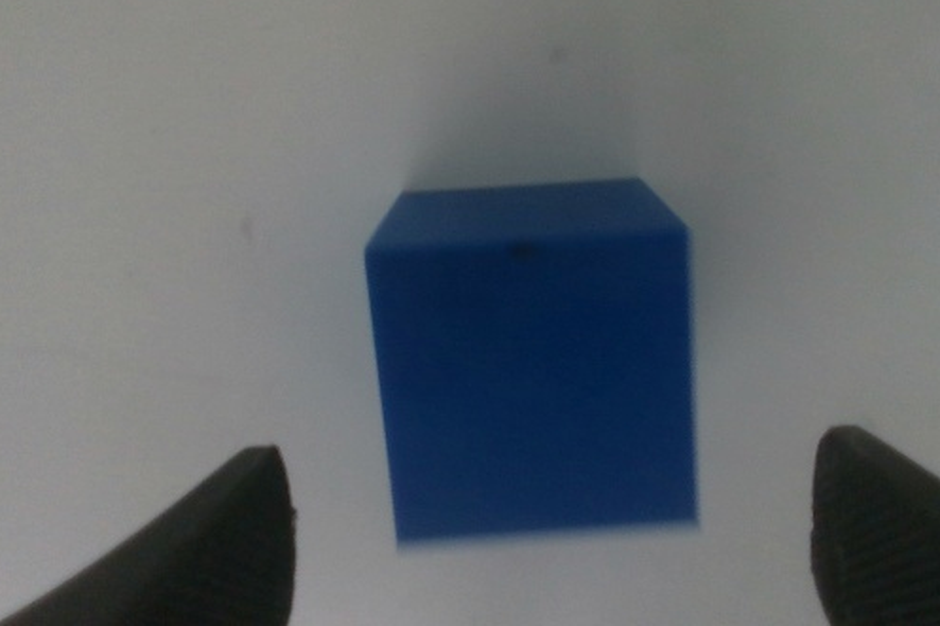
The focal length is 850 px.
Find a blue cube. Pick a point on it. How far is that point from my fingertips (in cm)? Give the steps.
Where the fingertips would meet: at (567, 496), depth: about 11.9 cm
Blue cube: at (536, 356), depth: about 13.4 cm
Ahead = object depth - fingertip depth = 13.4 - 11.9 = 1.5 cm
Right of the fingertips: about -0.4 cm
Down from the fingertips: about -1.8 cm
Distance = sqrt(ahead^2 + right^2 + down^2) = sqrt(1.5^2 + (-0.4)^2 + (-1.8)^2) = 2.4 cm
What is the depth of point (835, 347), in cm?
18.7
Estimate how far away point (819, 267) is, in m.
0.183
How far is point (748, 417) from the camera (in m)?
0.191
